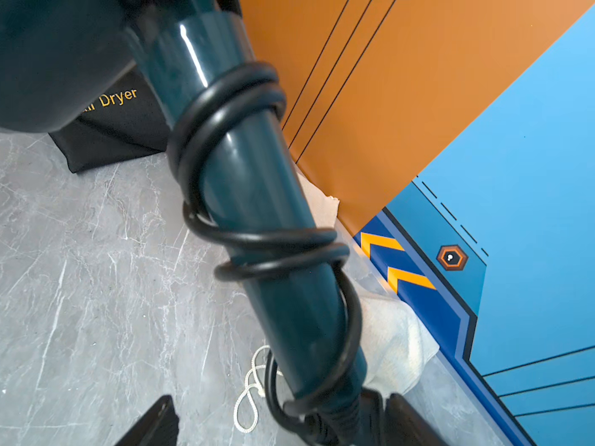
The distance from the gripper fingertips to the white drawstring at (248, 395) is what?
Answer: 25.9cm
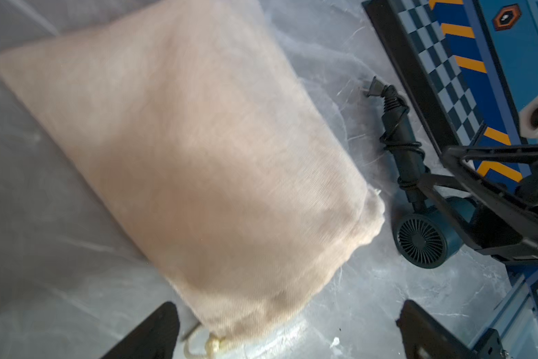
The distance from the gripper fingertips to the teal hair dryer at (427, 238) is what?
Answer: 25.4cm
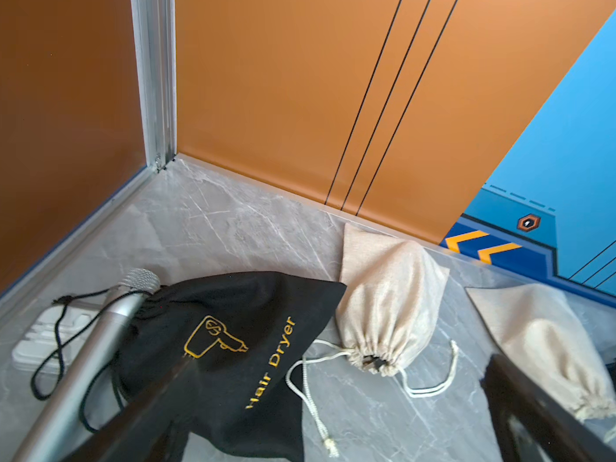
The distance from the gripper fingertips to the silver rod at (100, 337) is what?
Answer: 31.9cm
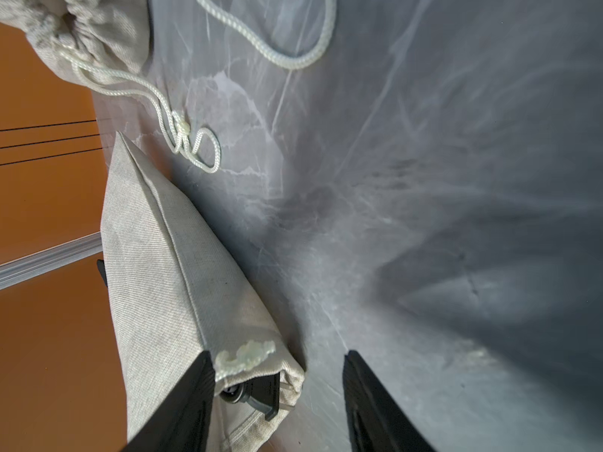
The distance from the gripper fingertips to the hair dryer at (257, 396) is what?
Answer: 9.2cm
